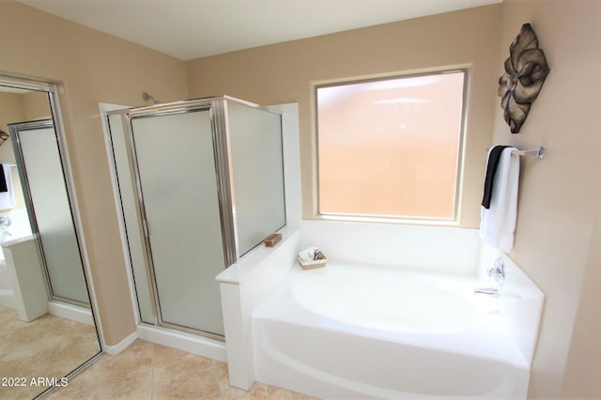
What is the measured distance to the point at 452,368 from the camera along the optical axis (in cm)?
137

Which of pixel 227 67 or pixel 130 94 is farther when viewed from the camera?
pixel 227 67

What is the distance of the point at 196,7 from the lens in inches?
65.9

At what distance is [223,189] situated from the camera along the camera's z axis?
1.71m

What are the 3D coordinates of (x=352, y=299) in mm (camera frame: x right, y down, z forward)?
(461, 876, 2268)

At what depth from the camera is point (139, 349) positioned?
84.1 inches

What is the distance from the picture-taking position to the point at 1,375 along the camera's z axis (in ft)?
5.69

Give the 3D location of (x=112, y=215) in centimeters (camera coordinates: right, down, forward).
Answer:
(-150, 12, 205)

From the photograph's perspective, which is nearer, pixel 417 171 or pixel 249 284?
pixel 249 284

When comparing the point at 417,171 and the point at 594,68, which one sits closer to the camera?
the point at 594,68

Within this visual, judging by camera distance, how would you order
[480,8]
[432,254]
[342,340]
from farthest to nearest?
[432,254]
[480,8]
[342,340]

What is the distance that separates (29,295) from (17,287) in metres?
0.10

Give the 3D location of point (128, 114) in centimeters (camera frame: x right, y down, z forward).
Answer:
(-127, -63, 189)

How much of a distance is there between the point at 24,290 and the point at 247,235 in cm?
181

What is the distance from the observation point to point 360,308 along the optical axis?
226 centimetres

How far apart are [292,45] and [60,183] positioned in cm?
213

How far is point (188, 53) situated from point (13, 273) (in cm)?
228

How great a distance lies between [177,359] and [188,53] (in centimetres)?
269

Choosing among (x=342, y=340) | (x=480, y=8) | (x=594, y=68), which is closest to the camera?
(x=594, y=68)

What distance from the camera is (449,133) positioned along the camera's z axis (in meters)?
2.11

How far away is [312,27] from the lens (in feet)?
6.67

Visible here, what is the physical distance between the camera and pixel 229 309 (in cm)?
163

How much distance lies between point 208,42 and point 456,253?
2806 mm
